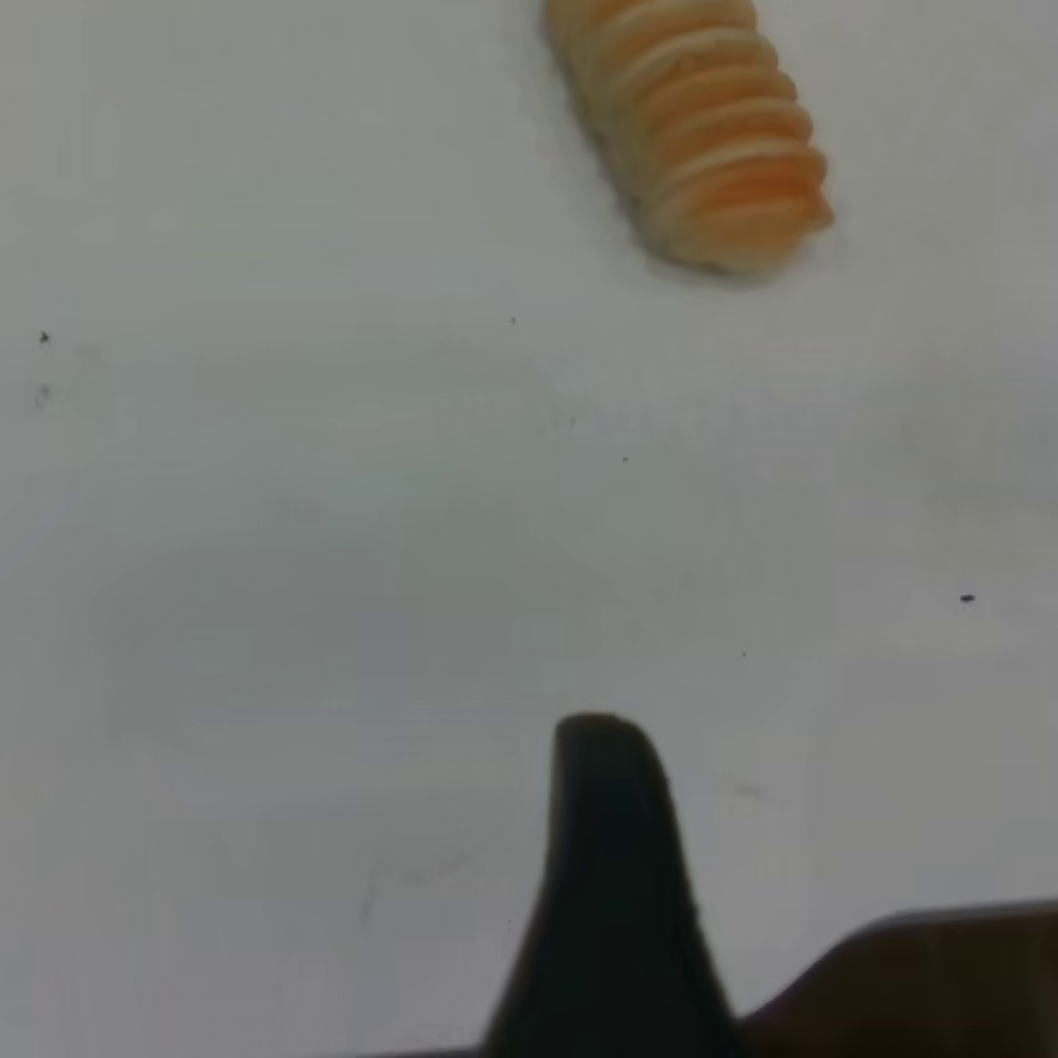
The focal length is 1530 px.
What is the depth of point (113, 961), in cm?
40.8
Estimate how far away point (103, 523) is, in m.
0.468
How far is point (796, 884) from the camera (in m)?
0.414
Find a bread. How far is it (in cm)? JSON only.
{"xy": [691, 113], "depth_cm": 48.9}
